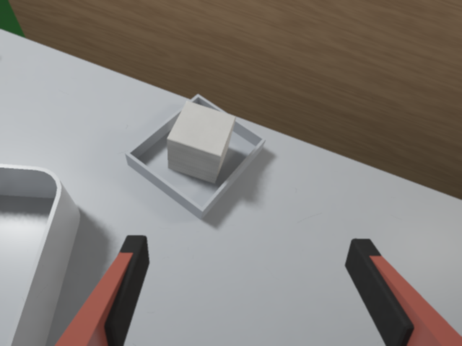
Input: After going 40 cm forward, am I still short of the block near column 199, row 141? (Y/N)
Output: N.
Input: How far does the hand need to go straight ahead to be even with the tray near column 187, row 183 in centimetres? Leave out the unit.
Output: 18
Input: how far is the block near column 199, row 141 off the gripper centerline, left or right in centimetres? Leave out the unit. Use signs: + is left.
Output: +3
Input: Looking at the image, is the surface at column 201, row 238 situated on the gripper's left or right?
Output: left
Input: Which direction, left or right, aligns the end effector with the tray near column 187, row 183?
Output: left
Input: Is the surface at column 169, row 112 within a radius of 19 cm around the gripper fingertips? (Y/N)
Output: N.
Input: In gripper-forward terms, how far away is the surface at column 201, row 238 from the tips in centimetres? Leave out the unit.
Output: 14
